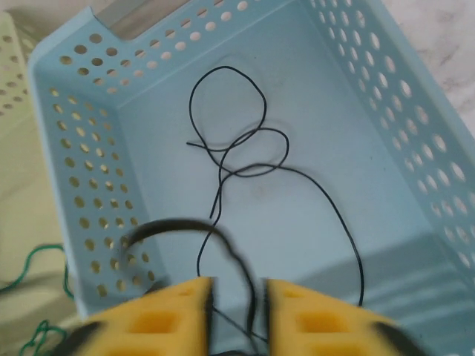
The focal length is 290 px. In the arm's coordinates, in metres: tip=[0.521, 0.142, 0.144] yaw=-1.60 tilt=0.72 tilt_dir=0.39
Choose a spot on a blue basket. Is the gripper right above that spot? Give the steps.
Blue basket: at (368, 120)
Where the gripper would land: (298, 262)
Offset right in the image ≈ 0.052 m
Offset up in the image ≈ 0.096 m
Image right, in the arm's axes = (cos(yaw), sin(yaw)) = (cos(-1.60), sin(-1.60)) = (-0.029, -1.000)
Image up, in the arm's axes = (-sin(yaw), cos(yaw)) = (1.000, -0.029)
Move = offset right × image right + offset up × image up = 0.052 × (-0.029, -1.000) + 0.096 × (1.000, -0.029) = (0.094, -0.055) m
Target = tip + move = (0.521, 0.142) + (0.094, -0.055) = (0.615, 0.087) m
Distance to move = √(0.094² + (-0.055)²) = 0.109 m
Lined up (within 0.02 m)? 0.109 ≥ 0.02, so no
